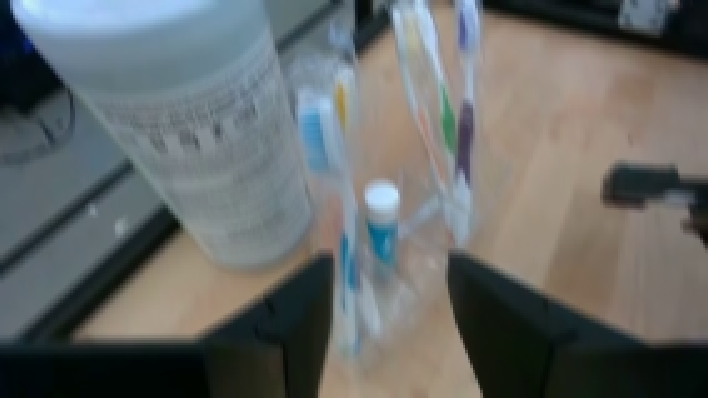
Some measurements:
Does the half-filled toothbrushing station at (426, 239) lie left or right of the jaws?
right
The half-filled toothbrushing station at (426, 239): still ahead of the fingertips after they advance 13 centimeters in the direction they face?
yes
